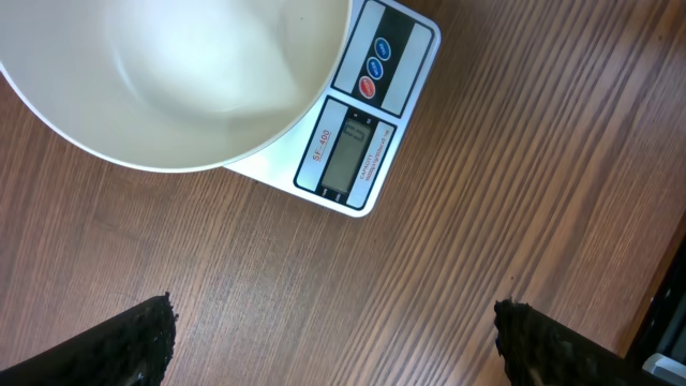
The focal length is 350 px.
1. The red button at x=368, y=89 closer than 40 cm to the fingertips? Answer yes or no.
Yes
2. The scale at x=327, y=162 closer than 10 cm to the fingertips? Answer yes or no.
No
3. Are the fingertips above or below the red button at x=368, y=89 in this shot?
Below
